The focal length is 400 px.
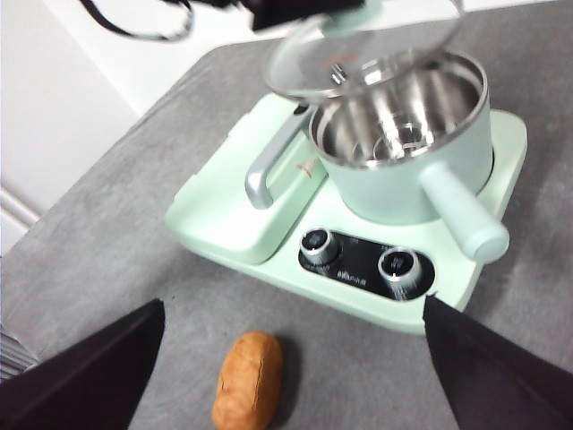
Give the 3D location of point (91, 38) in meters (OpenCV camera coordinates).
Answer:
(-0.676, -0.585, 1.356)

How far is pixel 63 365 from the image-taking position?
8.3 centimetres

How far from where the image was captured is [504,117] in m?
0.409

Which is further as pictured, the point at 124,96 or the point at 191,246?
the point at 124,96

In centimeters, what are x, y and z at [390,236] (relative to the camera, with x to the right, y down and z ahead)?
(9.1, 2.1, 37.7)

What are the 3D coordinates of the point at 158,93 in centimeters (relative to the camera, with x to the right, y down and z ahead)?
(-47.3, -42.1, 142.0)

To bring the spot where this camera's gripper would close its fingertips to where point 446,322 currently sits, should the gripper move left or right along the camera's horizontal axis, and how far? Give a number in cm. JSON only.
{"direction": "right", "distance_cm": 3.8}

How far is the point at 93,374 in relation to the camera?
8.6 cm

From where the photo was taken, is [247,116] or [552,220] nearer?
[552,220]

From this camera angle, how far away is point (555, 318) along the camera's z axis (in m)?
0.326

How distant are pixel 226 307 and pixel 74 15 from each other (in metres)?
1.268

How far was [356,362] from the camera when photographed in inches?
14.54

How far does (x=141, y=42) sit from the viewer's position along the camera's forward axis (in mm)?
1232

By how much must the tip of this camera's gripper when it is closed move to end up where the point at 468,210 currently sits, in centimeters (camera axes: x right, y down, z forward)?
(12.1, -3.2, 15.8)

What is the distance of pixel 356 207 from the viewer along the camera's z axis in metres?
0.392

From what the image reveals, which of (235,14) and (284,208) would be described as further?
(235,14)

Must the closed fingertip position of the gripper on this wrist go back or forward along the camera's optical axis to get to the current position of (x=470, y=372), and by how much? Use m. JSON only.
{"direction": "back", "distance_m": 0.029}

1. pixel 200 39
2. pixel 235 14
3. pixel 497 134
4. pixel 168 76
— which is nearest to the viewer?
pixel 497 134

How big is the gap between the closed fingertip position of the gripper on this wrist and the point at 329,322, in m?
0.297

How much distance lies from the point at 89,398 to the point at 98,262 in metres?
0.620

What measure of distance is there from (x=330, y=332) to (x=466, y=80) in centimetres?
26.1

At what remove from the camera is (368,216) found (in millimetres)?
391

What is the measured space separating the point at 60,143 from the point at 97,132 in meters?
0.140

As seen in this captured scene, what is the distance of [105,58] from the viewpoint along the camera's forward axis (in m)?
1.417

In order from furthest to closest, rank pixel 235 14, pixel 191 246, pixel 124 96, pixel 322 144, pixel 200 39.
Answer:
pixel 124 96
pixel 200 39
pixel 235 14
pixel 191 246
pixel 322 144

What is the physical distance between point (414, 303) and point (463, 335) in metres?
0.240

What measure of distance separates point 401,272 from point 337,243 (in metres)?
0.078
